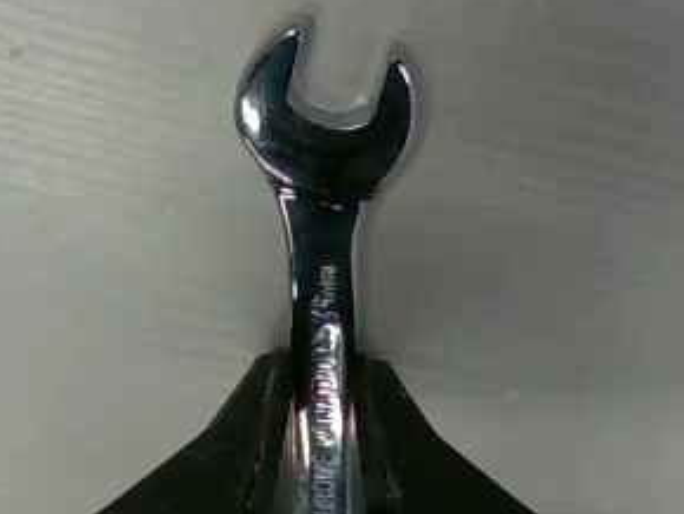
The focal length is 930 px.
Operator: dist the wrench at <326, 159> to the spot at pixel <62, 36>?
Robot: 4 centimetres
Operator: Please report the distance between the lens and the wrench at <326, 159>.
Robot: 13 centimetres
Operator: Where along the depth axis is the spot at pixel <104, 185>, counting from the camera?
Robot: 13 centimetres
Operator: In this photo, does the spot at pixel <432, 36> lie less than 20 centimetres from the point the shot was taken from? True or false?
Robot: True
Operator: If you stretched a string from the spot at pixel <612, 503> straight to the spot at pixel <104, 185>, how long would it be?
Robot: 10 centimetres
